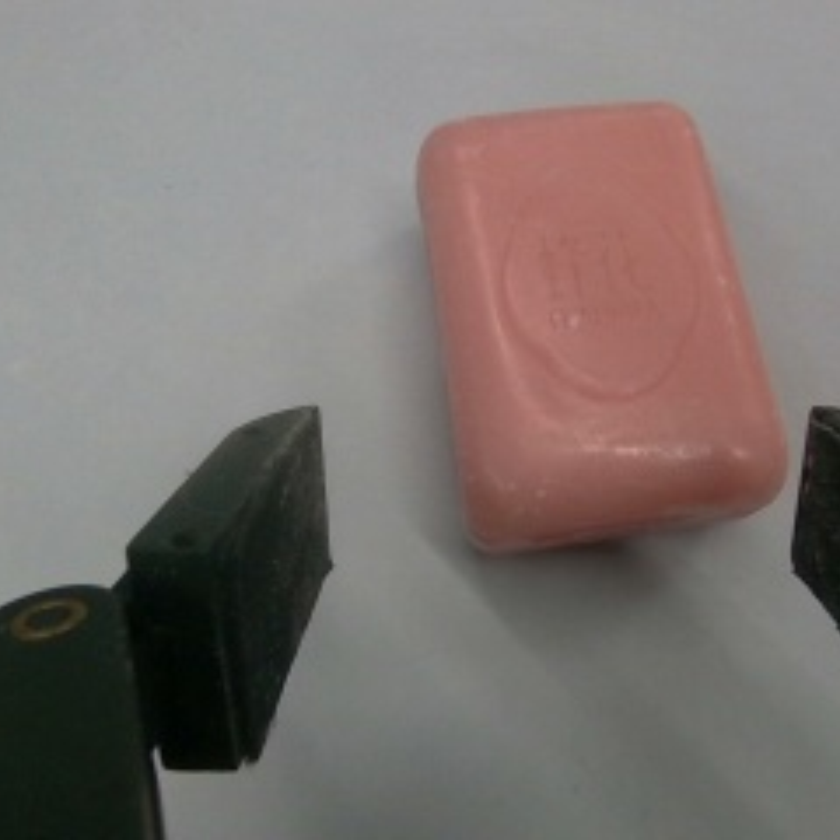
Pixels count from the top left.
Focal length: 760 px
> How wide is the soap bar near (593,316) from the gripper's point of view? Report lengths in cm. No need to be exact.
Around 5 cm across.
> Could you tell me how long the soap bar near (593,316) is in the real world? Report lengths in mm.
74 mm.
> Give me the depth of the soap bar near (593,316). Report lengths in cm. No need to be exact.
The soap bar near (593,316) sits about 12 cm away.
